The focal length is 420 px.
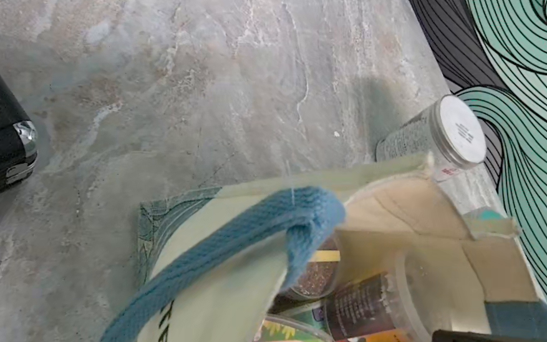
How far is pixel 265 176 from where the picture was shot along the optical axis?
44.5 centimetres

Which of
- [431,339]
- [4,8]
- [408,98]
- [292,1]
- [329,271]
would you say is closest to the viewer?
[431,339]

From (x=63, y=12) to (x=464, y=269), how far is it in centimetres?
39.4

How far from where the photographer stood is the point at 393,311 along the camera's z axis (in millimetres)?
271

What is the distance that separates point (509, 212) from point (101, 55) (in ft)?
2.305

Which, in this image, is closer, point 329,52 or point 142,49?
point 142,49

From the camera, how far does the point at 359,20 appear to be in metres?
0.672

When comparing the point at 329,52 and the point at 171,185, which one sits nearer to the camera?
the point at 171,185

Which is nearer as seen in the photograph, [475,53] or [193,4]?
[193,4]

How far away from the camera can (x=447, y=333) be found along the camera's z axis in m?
0.229

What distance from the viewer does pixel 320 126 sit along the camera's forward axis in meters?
0.525

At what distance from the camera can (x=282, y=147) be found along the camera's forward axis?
0.475 metres

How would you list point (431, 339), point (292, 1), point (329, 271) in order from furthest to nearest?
point (292, 1)
point (329, 271)
point (431, 339)

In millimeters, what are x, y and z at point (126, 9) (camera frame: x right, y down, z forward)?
(-148, -150, 434)

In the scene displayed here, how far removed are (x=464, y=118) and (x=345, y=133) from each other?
0.461 feet

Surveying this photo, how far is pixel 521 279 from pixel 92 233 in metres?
0.311

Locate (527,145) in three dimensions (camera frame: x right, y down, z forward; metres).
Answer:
(0.425, -0.037, 0.719)

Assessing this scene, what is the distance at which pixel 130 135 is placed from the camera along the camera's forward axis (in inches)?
14.89

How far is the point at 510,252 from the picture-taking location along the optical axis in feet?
0.899

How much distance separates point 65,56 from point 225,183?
0.580ft

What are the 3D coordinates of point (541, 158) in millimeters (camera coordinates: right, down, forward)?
(441, -16, 708)

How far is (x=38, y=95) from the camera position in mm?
348

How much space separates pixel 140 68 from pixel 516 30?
0.609 m
